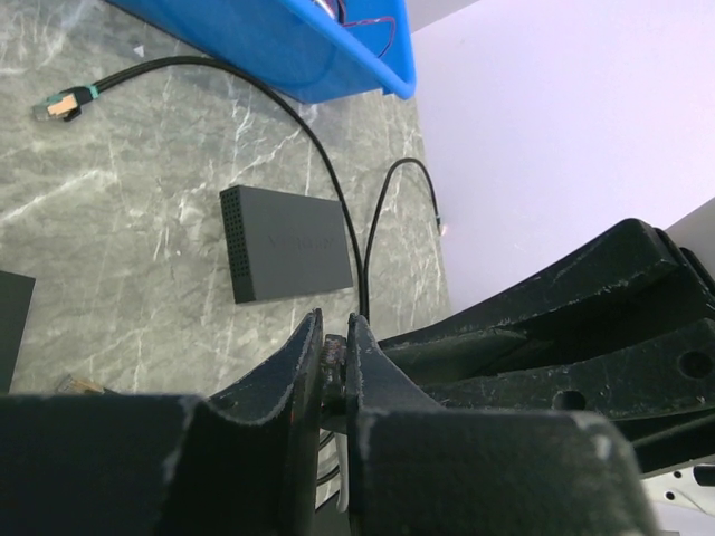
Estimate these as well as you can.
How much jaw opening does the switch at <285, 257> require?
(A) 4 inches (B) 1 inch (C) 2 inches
(A) 4 inches

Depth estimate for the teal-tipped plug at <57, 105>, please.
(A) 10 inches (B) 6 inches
(A) 10 inches

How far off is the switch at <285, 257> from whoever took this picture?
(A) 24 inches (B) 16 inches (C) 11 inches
(B) 16 inches

